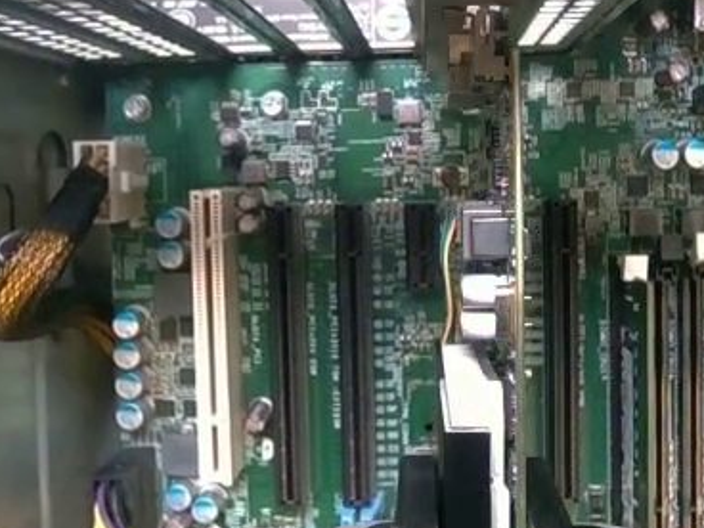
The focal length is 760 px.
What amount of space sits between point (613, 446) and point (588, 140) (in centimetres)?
9.3

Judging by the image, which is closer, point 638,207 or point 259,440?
point 638,207

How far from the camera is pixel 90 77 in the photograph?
23.1 cm

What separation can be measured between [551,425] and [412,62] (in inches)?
4.60

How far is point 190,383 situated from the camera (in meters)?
0.238

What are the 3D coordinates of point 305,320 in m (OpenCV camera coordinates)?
(-0.014, 0.017, 0.234)

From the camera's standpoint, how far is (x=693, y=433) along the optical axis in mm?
222

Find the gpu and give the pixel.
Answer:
[477, 391]

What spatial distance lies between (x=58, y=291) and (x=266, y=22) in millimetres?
95

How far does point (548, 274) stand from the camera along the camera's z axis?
0.221m

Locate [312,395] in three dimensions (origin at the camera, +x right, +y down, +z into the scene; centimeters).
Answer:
(-1.1, 4.0, 23.7)

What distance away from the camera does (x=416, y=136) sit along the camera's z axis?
223 mm

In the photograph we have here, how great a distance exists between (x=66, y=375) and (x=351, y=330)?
8.3 cm

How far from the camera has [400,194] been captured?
22.6cm

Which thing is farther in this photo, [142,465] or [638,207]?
[142,465]

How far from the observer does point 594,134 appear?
217mm

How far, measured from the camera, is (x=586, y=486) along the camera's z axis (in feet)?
0.751
